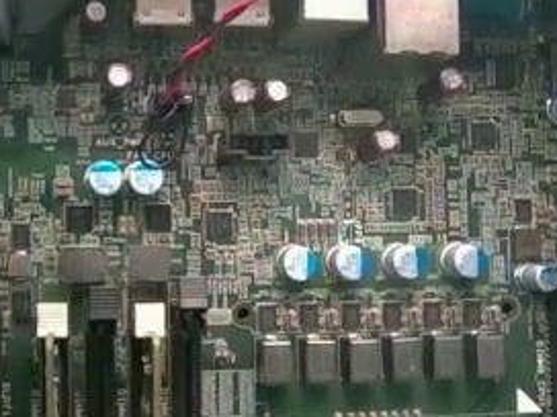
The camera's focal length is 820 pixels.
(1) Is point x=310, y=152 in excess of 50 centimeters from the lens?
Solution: No
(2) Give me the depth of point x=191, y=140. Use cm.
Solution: I'd estimate 19.5 centimeters.
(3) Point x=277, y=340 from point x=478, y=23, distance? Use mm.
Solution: Looks like 94 millimeters.
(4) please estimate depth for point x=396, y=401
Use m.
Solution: That's 0.206 meters.
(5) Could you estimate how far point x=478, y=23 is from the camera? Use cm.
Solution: Close to 21.3 centimeters.
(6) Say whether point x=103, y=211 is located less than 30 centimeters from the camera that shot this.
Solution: Yes
